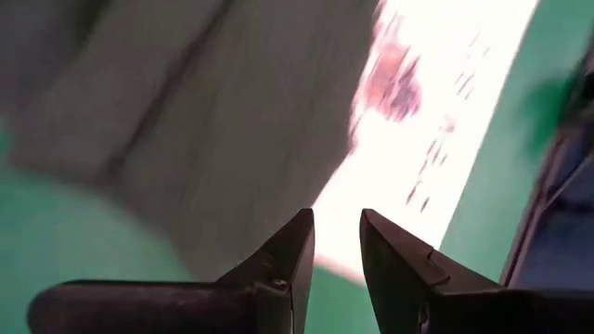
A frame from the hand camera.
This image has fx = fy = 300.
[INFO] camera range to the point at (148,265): 19.5 centimeters
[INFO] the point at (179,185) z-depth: 19.9 centimeters
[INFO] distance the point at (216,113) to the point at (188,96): 2.1 centimeters
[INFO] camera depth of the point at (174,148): 19.8 centimeters
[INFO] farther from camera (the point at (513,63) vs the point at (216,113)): The point at (513,63)
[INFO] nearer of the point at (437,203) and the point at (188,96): The point at (188,96)
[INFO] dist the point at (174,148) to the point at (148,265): 7.8 centimeters
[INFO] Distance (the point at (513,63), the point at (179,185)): 30.9 centimeters
